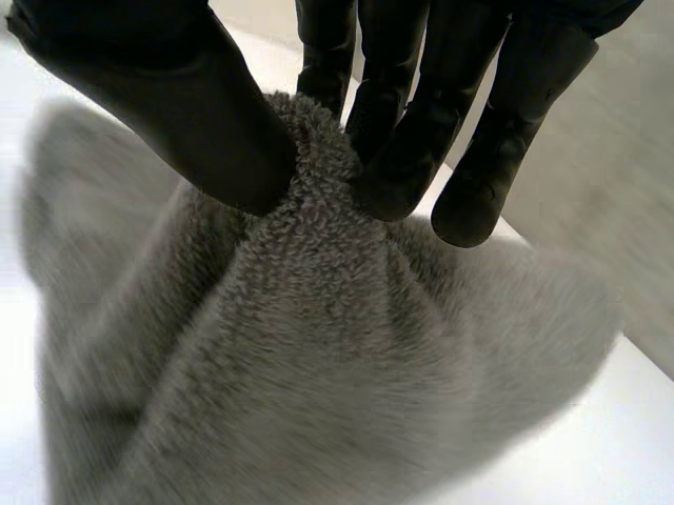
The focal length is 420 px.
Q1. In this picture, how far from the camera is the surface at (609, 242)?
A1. Close to 56.3 centimetres.

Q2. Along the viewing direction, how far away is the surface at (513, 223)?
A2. About 65.7 centimetres.

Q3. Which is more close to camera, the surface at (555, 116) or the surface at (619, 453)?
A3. The surface at (619, 453) is closer.

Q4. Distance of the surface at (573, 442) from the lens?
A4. The surface at (573, 442) sits about 37.0 centimetres away.

